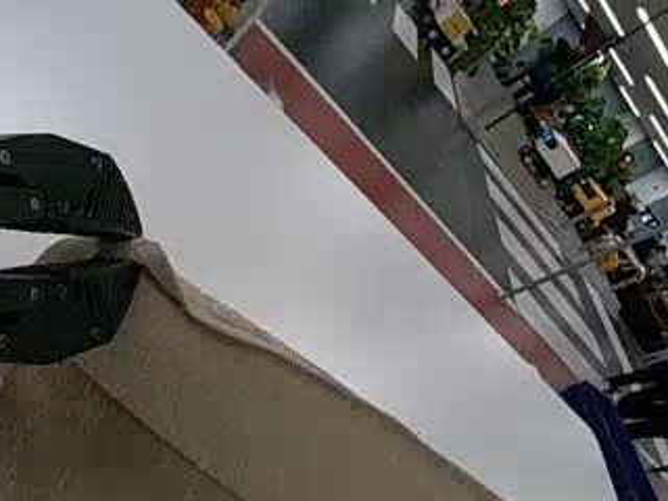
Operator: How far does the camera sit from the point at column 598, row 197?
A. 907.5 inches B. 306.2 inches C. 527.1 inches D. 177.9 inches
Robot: B.
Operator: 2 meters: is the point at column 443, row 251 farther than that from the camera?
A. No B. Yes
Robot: B.
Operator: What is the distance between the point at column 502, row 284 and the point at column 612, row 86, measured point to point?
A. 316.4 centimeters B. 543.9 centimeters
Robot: B.
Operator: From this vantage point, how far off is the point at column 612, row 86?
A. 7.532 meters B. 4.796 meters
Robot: A.
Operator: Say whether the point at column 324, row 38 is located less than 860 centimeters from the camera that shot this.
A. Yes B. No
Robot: A.
